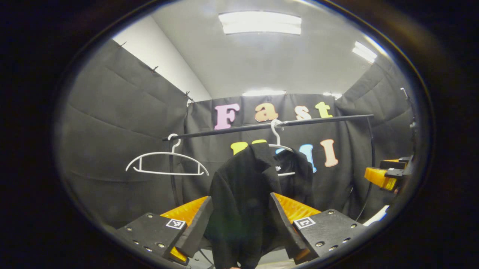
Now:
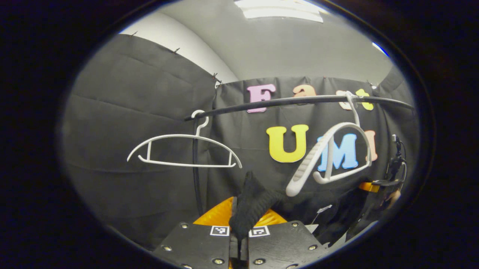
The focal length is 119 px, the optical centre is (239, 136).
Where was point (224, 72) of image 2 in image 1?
[197, 88]
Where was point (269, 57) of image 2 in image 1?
[240, 74]
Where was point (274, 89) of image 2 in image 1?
[238, 108]
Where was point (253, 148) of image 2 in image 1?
[219, 161]
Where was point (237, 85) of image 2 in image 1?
[206, 104]
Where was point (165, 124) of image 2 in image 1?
[145, 141]
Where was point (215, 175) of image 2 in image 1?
[188, 184]
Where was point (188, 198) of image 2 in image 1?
[167, 205]
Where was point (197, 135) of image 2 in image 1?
[172, 152]
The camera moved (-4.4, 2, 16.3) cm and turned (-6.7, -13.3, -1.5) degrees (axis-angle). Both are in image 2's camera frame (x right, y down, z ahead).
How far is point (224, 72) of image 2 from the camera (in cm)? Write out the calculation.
Same point in image 1: (197, 88)
Lens distortion: too large to triangulate
Depth by eye ≈ 203.9 cm
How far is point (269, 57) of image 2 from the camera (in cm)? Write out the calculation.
Same point in image 1: (240, 74)
Lens distortion: too large to triangulate
Depth by eye ≈ 187.1 cm
